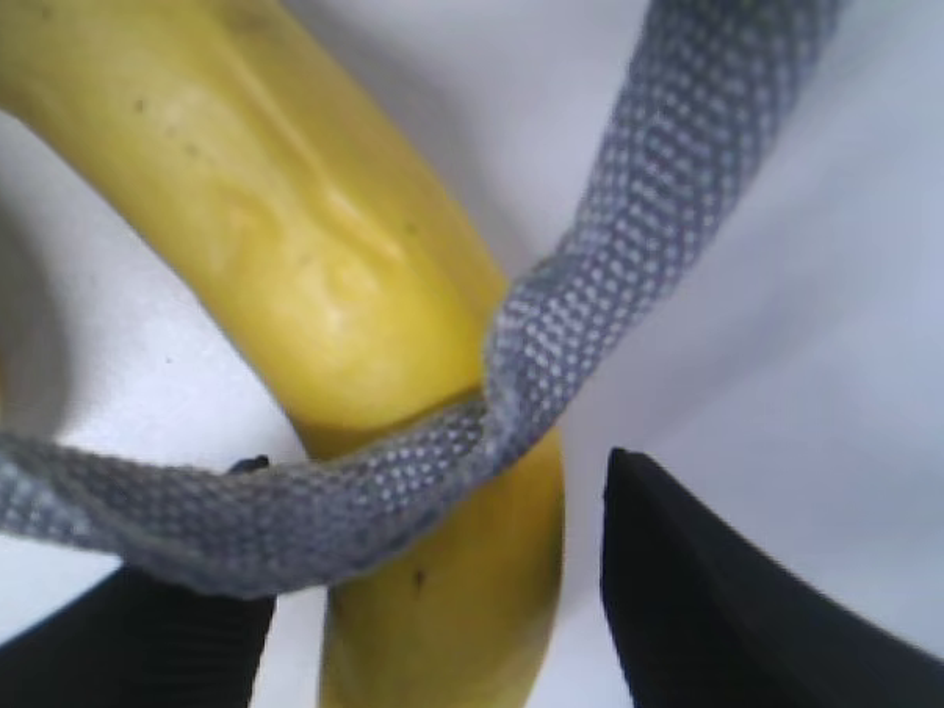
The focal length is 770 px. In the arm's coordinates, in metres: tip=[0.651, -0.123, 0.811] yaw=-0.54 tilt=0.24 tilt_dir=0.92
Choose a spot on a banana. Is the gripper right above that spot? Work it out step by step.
Banana: at (257, 168)
Spot straight below the gripper: (439, 508)
Error right in the picture ≈ -0.023 m
Error up in the picture ≈ 0.050 m
Picture right, in the arm's axes = (cos(yaw), sin(yaw)) = (cos(-0.54), sin(-0.54)) = (0.858, -0.514)
Picture up, in the arm's axes = (-sin(yaw), cos(yaw)) = (0.514, 0.858)
Move = error right * picture right + error up * picture up = -0.023 * (0.858, -0.514) + 0.050 * (0.514, 0.858) = (0.006, 0.055) m
Goal = tip + move = (0.651, -0.123) + (0.006, 0.055) = (0.657, -0.068) m
Distance to move = sqrt(0.006^2 + 0.055^2) = 0.055 m
Lined up (within 0.02 m)? 0.055 >= 0.02, so no
